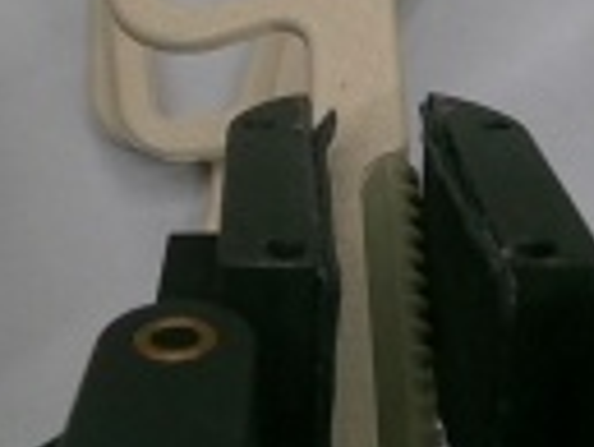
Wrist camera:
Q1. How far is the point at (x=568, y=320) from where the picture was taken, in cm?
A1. It's 7.2cm away.

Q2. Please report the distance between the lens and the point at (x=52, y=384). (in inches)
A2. 6.5in.

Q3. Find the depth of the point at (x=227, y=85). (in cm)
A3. 18.8cm from the camera.

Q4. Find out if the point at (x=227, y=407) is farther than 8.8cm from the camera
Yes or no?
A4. No

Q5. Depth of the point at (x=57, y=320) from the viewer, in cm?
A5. Depth: 16.9cm.

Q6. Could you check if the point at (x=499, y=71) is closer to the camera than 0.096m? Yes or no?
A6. No

